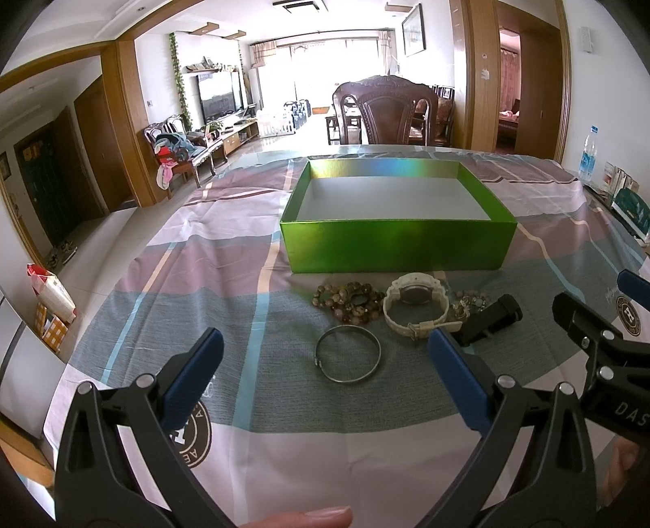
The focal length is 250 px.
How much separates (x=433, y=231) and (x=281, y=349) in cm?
19.5

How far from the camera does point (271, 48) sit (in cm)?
422.5

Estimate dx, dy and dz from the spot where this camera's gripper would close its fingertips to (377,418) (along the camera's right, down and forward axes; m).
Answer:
(0.041, 0.093, 0.035)

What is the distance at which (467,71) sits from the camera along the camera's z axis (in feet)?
4.78

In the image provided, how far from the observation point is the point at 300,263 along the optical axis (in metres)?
0.29

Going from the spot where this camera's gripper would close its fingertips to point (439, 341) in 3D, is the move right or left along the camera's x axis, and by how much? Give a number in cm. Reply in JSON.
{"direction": "right", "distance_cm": 4.9}

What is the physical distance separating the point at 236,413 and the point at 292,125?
5042mm

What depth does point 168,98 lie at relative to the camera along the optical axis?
8.300 ft

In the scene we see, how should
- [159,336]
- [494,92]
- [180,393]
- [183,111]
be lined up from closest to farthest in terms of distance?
[180,393] < [159,336] < [494,92] < [183,111]

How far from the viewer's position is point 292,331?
9.48 inches

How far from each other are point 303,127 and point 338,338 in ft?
16.98

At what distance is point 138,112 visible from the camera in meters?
2.02

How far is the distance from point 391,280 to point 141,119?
11.298ft

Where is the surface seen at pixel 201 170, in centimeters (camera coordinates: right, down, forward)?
(-173.1, -122.0, 304.3)

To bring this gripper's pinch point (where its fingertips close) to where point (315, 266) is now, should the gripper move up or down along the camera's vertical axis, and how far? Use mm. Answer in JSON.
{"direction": "up", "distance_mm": 24}

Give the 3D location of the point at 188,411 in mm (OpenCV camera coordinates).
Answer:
(-49, 55, 66)

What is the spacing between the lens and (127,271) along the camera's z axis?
34.2 cm

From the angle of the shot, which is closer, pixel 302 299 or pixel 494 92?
pixel 302 299

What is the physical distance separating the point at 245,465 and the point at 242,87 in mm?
6051

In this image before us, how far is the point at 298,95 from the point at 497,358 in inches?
243.44

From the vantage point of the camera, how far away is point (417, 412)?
164 mm

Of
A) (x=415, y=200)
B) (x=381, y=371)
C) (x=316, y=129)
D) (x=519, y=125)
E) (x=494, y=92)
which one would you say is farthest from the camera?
(x=316, y=129)

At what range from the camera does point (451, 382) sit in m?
0.08

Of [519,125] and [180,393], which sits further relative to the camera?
[519,125]

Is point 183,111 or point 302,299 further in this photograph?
point 183,111

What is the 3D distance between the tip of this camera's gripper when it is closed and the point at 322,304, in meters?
0.13

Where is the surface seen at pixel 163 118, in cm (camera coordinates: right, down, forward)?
(-227.0, -194.5, 254.1)
